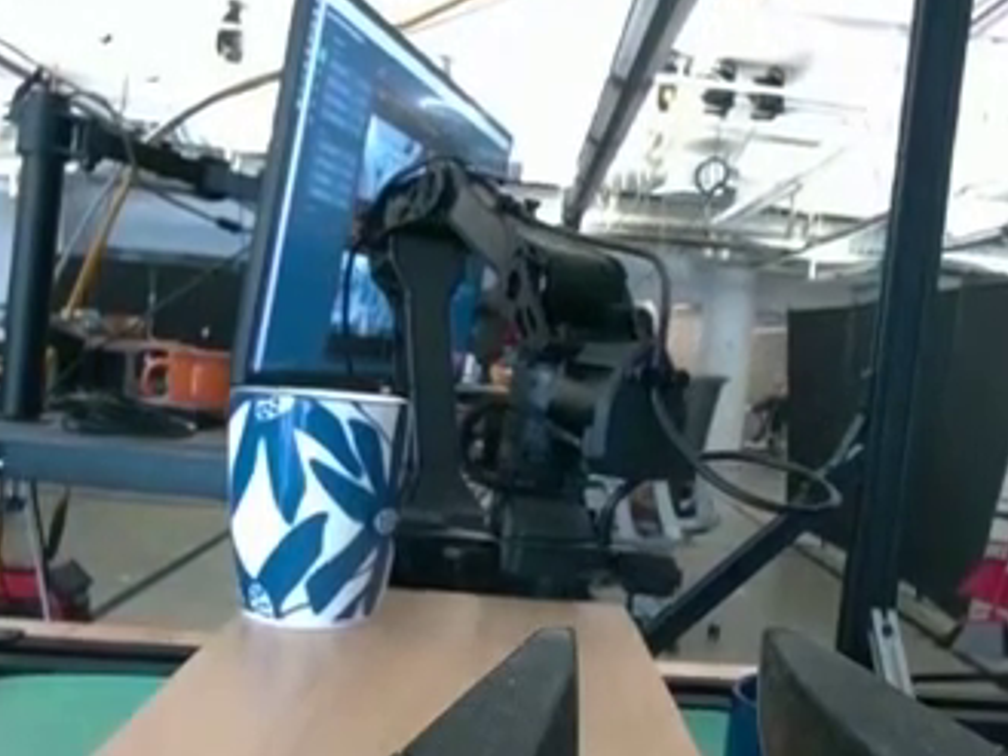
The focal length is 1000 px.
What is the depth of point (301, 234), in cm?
103.6
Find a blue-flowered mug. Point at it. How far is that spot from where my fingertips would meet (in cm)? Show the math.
Where the fingertips would meet: pixel (673, 668), depth ≈ 11.0 cm
Blue-flowered mug: pixel (310, 439), depth ≈ 43.3 cm
Ahead = object depth − fingertip depth = 43.3 − 11.0 = 32.3 cm
Right of the fingertips ≈ -12.8 cm
Down from the fingertips ≈ -4.4 cm
Distance = √(ahead² + right² + down²) = √(32.3² + (-12.8)² + (-4.4)²) = 35.0 cm
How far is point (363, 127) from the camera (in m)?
1.092
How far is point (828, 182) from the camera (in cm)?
455.7
